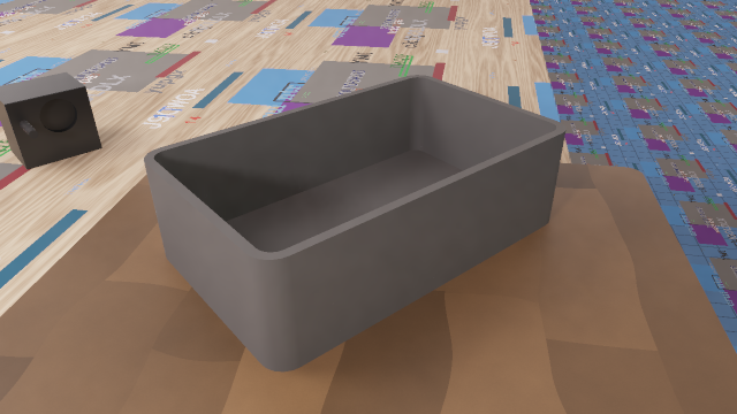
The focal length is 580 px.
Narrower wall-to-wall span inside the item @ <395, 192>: 5.6 inches
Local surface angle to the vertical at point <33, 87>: 90 degrees
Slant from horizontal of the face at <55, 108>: 90 degrees
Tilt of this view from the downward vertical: 59 degrees
